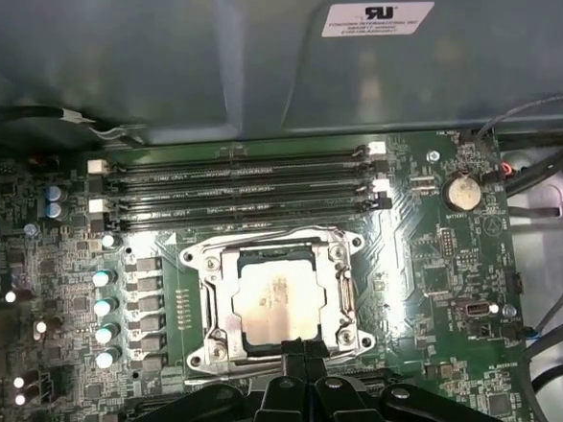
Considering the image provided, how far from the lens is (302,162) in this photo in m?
0.219

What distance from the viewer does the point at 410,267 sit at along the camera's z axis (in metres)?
0.221

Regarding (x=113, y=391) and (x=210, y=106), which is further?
(x=113, y=391)

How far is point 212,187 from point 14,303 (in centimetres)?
12.0

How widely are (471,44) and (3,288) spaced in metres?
0.247

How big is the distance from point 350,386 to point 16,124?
6.78 inches

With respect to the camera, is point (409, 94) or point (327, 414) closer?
point (327, 414)

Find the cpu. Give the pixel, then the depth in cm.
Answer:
(279, 304), 20.4 cm

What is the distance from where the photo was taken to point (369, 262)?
21.9 centimetres

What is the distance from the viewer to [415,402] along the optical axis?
0.104 metres

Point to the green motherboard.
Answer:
(426,265)

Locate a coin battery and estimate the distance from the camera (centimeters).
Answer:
(462, 189), 22.2 centimeters

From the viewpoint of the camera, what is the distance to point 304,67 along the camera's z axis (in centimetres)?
14.1

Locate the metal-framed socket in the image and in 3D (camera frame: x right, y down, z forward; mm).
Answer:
[210, 298], at (-38, 47, 205)

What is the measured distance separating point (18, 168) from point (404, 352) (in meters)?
0.240

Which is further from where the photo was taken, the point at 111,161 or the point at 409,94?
the point at 111,161

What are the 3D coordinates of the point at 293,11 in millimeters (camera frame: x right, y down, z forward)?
(3, -56, 106)

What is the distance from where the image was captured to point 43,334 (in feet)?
0.649

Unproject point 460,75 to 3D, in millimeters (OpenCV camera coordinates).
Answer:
(75, -57, 159)

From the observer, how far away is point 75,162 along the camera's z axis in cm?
21.1

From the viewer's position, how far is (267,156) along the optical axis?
0.218 m
